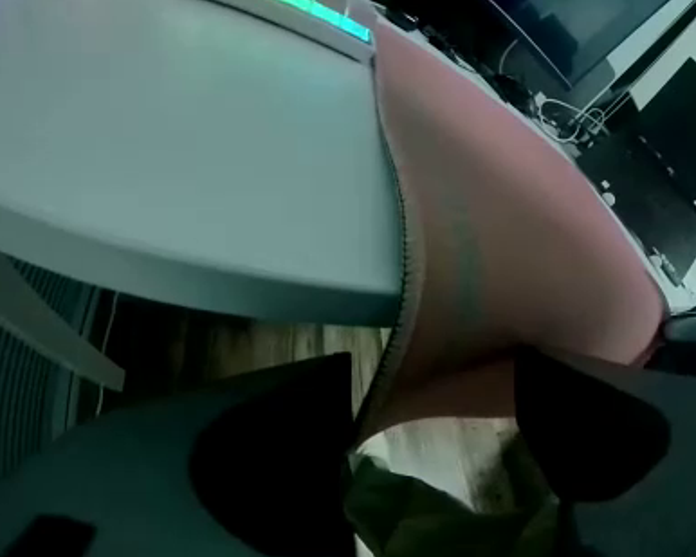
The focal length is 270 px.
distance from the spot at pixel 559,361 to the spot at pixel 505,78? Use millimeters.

Estimated: 574 mm.

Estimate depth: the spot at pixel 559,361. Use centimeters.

5.8 cm from the camera.

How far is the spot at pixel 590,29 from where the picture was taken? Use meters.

0.219 m, roughly.

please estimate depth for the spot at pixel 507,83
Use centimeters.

37.4 cm, roughly.

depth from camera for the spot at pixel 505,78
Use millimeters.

Somewhere near 376 mm.

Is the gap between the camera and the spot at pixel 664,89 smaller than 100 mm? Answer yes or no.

no

